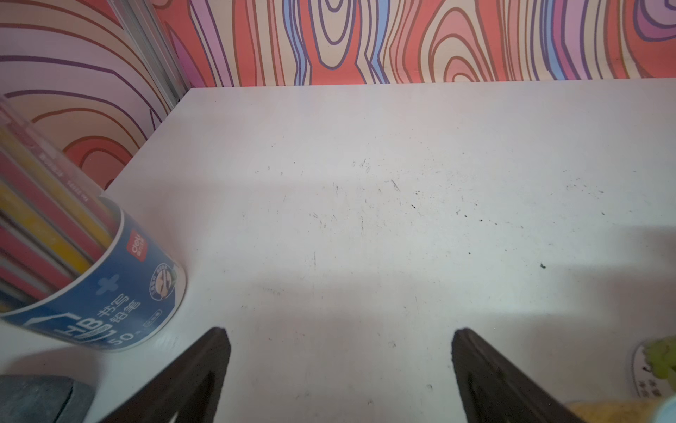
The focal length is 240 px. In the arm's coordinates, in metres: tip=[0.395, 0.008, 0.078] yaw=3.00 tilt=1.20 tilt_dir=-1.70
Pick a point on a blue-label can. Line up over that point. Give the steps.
Blue-label can: at (120, 301)
Spot straight below the gripper: (342, 374)
Offset right in the picture: about -0.123 m
Offset up in the picture: about 0.026 m
Picture right, in the arm's axes = (cos(yaw), sin(yaw)) = (cos(3.00), sin(3.00)) = (-0.990, 0.141)
Picture up, in the arm's axes = (-sin(yaw), cos(yaw)) = (-0.141, -0.990)
Move = offset right * picture right + offset up * picture up = -0.123 * (-0.990, 0.141) + 0.026 * (-0.141, -0.990) = (0.118, -0.043) m
Target = tip + move = (0.395, 0.008) + (0.118, -0.043) = (0.513, -0.035) m
Distance to move = sqrt(0.118^2 + (-0.043)^2) = 0.126 m
Lined up to begin with (within 0.02 m)? 0.126 >= 0.02, so no
